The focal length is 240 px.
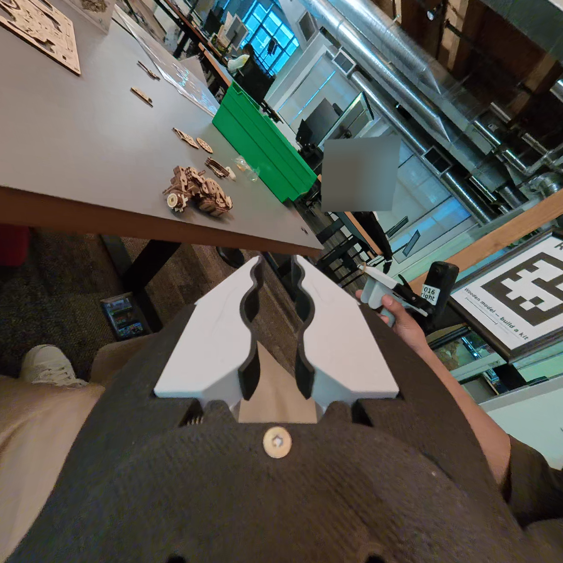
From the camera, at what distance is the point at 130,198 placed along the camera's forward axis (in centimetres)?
20.8

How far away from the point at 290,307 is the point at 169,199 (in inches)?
69.56

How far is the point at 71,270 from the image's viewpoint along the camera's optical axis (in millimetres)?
860

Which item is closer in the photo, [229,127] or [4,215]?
[4,215]

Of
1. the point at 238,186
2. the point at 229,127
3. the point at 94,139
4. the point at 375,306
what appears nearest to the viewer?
the point at 94,139

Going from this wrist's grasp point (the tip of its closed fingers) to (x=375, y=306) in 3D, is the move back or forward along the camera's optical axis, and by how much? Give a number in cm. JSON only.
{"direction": "forward", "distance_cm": 25.4}

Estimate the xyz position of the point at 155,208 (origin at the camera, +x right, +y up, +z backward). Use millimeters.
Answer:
(-121, 70, -227)

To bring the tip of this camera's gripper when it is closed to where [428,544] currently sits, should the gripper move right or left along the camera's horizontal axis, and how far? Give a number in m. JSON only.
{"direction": "right", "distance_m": 0.024}

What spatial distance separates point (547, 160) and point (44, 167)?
4.596 m

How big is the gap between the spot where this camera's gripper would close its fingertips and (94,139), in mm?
222

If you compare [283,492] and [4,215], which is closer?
[283,492]

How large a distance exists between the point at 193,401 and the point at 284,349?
1544 millimetres

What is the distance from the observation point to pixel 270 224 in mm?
460

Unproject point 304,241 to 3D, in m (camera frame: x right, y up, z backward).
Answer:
(0.056, 0.097, -0.571)

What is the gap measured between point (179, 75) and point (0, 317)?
0.824 m

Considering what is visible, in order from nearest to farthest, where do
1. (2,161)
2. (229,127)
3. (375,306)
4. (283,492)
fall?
(283,492) < (2,161) < (375,306) < (229,127)

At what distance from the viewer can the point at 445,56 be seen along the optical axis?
4.148 metres

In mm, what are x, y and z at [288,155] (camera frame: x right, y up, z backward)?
(16, 306, -576)

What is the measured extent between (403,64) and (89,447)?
5932 millimetres

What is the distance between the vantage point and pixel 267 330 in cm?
153.4

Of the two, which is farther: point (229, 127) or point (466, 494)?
point (229, 127)

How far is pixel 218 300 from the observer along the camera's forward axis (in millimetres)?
97

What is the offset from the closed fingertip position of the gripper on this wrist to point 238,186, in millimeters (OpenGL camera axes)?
(-81, 167, -297)

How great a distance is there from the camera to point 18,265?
737 mm

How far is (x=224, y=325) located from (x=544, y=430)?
10.479 feet

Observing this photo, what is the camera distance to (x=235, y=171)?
488mm

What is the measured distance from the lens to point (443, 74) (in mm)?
3738
